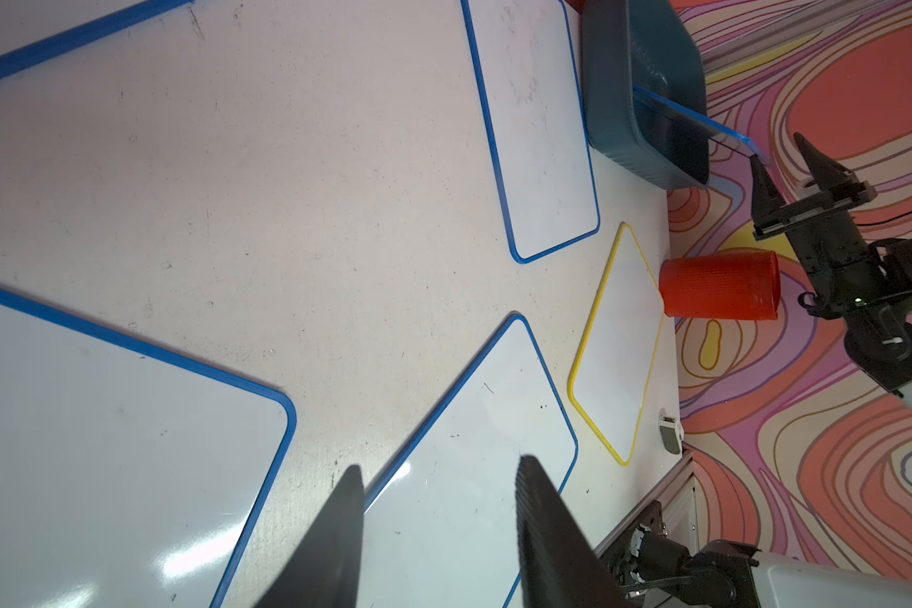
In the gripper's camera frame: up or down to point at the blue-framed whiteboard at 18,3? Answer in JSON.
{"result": "up"}

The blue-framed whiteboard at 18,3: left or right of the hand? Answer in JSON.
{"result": "left"}

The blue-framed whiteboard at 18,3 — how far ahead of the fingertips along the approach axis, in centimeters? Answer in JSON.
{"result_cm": 13.9}

